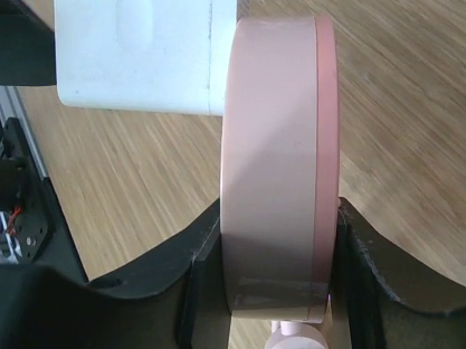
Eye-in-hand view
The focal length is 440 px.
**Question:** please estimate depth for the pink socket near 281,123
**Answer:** 10.3 cm.

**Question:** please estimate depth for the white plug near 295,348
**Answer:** 23.4 cm.

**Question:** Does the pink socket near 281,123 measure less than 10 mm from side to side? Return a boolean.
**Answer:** False

